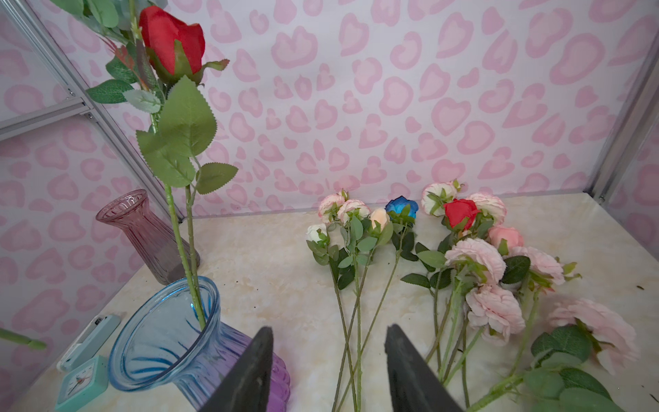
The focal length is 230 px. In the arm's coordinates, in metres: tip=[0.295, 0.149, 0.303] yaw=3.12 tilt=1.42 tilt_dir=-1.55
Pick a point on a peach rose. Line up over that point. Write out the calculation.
Peach rose: at (493, 304)
Spot straight below the gripper: below the picture
Gap right in the picture: about 0.172 m
Gap up in the picture: about 0.132 m
Picture right, in the arm's axes = (cos(yaw), sin(yaw)) = (cos(3.12), sin(3.12)) = (-1.000, 0.022)
Picture up, in the arm's axes = (-sin(yaw), cos(yaw)) = (-0.022, -1.000)
Move = gap right * picture right + gap up * picture up = 0.172 * (-1.000, 0.022) + 0.132 * (-0.022, -1.000) = (-0.175, -0.128) m
New position = tip + move = (0.295, 0.149) + (-0.175, -0.128) = (0.120, 0.021) m
Distance to move = sqrt((-0.175)^2 + (-0.128)^2) = 0.217 m
Lined up to begin with (within 0.02 m)? 0.217 >= 0.02, so no
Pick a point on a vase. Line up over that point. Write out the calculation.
Vase: at (161, 352)
Spot straight below the gripper: below the picture
Gap right in the picture: about -0.201 m
Gap up in the picture: about 0.065 m
Picture right, in the arm's axes = (cos(yaw), sin(yaw)) = (cos(3.12), sin(3.12)) = (-1.000, 0.022)
Picture up, in the arm's axes = (-sin(yaw), cos(yaw)) = (-0.022, -1.000)
Move = gap right * picture right + gap up * picture up = -0.201 * (-1.000, 0.022) + 0.065 * (-0.022, -1.000) = (0.200, -0.069) m
New position = tip + move = (0.295, 0.149) + (0.200, -0.069) = (0.495, 0.080) m
Distance to move = sqrt(0.200^2 + (-0.069)^2) = 0.212 m
Lined up to begin with (within 0.02 m)? 0.212 >= 0.02, so no
